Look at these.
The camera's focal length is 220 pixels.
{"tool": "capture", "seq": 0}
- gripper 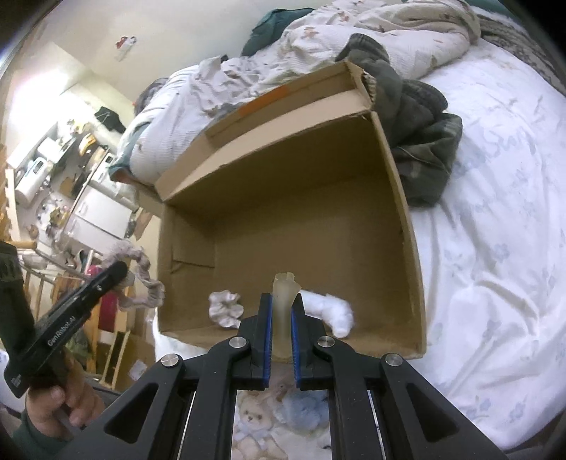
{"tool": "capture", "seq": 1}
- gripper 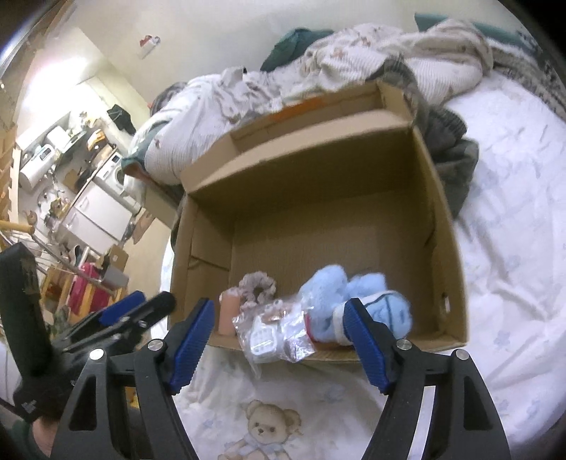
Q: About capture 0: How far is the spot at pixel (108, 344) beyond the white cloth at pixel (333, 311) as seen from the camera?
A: 90.1 cm.
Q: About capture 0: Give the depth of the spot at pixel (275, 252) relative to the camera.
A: 28.1 cm.
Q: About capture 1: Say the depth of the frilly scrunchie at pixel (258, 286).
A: 25.7 cm.
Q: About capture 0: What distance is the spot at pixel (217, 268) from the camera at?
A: 33.2 cm.
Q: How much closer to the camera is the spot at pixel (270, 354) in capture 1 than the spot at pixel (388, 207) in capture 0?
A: 7.9 cm.
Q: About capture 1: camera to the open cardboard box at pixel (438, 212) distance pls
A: 13.8 cm.
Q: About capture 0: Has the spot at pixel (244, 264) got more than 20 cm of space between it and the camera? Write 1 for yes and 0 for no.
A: 1
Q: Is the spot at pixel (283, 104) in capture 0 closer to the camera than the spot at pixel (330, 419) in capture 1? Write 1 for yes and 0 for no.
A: 0
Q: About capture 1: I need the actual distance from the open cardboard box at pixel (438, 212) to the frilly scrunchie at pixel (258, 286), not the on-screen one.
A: 20.7 cm.
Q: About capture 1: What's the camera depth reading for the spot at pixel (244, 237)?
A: 33.1 cm.
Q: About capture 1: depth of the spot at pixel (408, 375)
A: 5.6 cm.
